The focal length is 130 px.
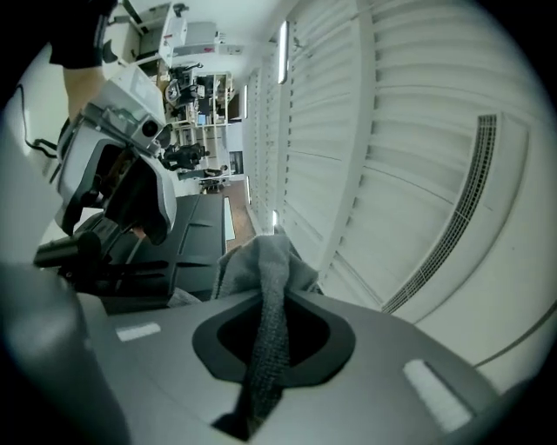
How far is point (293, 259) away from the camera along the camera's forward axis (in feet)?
0.378

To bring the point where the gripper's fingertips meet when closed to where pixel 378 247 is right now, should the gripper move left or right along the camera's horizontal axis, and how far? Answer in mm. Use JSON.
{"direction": "right", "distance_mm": 928}

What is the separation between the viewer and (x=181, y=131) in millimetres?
3326

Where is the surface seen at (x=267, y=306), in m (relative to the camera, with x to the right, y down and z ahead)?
(-0.009, 0.063, 0.089)

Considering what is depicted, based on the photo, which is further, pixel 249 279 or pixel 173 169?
pixel 173 169

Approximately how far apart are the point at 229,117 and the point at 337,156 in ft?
16.388

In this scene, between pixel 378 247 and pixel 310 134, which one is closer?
pixel 378 247

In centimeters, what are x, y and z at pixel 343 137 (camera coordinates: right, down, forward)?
(69.3, -92.6, 120.4)

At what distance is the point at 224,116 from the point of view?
12.610 feet

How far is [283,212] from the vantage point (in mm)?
3203

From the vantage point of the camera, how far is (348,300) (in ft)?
4.753

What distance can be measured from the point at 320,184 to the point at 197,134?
4.930 m

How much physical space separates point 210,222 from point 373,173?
1.305 meters

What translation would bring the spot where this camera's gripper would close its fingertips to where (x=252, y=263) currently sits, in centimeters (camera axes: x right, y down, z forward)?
(-1.7, -1.7, 0.5)

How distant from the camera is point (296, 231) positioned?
269.4cm

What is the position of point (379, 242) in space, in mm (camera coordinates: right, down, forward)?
(922, 186, 1032)

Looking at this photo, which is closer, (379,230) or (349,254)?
(379,230)

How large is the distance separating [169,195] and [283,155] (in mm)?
2752

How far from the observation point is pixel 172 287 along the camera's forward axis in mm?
191

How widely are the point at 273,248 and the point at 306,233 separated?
7.404 ft

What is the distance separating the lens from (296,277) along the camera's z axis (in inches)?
4.35

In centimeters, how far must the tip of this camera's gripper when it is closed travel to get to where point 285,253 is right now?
3.0

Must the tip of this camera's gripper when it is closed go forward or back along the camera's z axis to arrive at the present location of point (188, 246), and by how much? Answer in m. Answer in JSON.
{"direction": "forward", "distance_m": 0.181}

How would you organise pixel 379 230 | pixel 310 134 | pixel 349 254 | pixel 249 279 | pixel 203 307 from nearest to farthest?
1. pixel 203 307
2. pixel 249 279
3. pixel 379 230
4. pixel 349 254
5. pixel 310 134

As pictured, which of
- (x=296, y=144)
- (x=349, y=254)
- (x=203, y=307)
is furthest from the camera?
(x=296, y=144)

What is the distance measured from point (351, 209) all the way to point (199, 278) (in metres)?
1.443

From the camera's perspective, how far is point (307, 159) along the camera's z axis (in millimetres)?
1925
